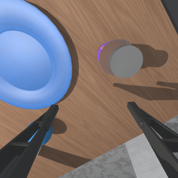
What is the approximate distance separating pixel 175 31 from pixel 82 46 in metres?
0.176

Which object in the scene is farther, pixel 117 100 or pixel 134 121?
pixel 134 121

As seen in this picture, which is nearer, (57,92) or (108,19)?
(108,19)

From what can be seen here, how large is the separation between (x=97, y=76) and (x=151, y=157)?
1.069 meters

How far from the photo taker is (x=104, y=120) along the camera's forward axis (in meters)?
0.265

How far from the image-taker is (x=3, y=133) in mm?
300

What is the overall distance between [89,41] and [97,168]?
1869 millimetres

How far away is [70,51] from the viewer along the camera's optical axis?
0.189 m

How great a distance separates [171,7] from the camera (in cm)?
29.7

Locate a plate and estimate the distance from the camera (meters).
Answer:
[31,57], 0.193 meters

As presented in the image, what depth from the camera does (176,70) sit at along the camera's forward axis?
0.200 metres

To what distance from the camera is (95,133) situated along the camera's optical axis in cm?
28.7

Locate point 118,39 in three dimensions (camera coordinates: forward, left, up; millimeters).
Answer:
(108, -34, 58)

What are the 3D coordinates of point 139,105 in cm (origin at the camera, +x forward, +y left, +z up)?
(23.9, -13.1, -4.3)

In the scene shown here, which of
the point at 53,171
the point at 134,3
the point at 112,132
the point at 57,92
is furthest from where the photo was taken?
the point at 53,171

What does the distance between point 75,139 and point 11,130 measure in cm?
20.3

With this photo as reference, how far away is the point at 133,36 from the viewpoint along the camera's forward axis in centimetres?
17.5

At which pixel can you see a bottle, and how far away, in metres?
(120, 58), 0.085 metres

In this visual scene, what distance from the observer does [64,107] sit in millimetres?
249
